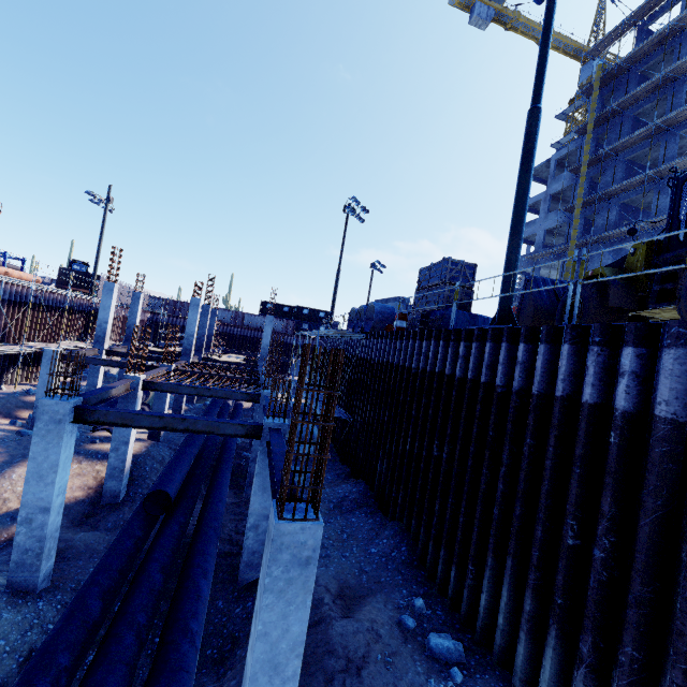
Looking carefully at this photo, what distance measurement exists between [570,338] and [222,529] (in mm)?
11221

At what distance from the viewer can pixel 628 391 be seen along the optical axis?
15.5 feet

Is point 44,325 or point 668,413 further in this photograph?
point 44,325

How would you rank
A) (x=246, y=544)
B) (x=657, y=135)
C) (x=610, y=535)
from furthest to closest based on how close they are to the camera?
(x=657, y=135) → (x=246, y=544) → (x=610, y=535)

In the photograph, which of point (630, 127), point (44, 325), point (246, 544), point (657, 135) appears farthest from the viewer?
point (630, 127)

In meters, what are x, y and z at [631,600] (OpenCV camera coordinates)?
(3.60, 3.21, 4.29)

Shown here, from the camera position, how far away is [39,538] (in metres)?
7.78

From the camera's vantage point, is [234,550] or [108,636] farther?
[234,550]

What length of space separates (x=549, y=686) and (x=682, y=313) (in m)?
6.60

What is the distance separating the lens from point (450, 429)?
28.2 feet

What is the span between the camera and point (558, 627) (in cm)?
515

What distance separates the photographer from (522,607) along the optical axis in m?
5.95

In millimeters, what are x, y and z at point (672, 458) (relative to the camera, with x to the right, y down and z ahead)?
(4011, 1407, 4188)

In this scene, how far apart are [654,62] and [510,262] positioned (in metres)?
39.0

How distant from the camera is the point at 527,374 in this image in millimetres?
6609

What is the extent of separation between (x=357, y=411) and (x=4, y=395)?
19537 millimetres

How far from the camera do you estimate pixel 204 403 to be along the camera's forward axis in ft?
95.8

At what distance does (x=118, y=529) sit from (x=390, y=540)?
348 inches

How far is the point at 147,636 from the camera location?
226 inches

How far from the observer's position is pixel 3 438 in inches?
567

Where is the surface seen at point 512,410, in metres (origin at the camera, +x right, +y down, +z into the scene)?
(3.29, 1.31, 6.69)

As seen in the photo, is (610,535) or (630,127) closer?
(610,535)

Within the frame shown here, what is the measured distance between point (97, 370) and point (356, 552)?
64.8ft
